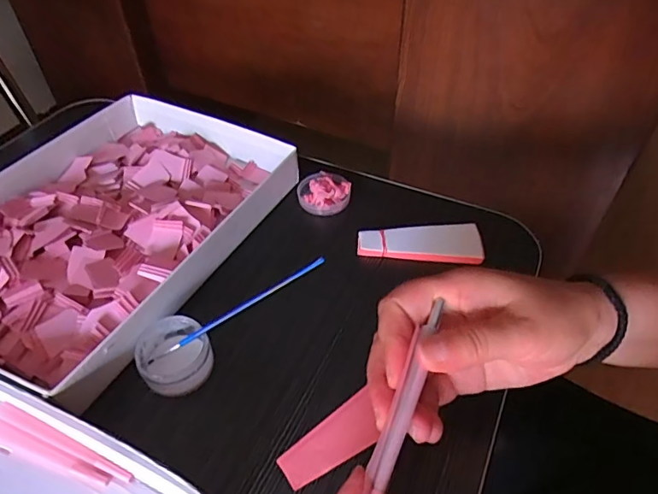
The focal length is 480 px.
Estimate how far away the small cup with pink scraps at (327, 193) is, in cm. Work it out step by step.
Edges: (296, 192), (351, 192)
Actual size parallel to the image plane: about 5.5 cm
Size in pixels = 351 - 296 = 55 px
Depth = focal length * actual size / size in pixels = 480 * 5.5 / 55 = 48.0 cm
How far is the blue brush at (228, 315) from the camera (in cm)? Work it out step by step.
Edges: (147, 363), (324, 259)
Actual size parallel to the image plane: about 14.5 cm
Size in pixels = sqrt((324 - 147)^2 + (363 - 259)^2) = 205 px
Depth = focal length * actual size / size in pixels = 480 * 14.5 / 205 = 34.0 cm
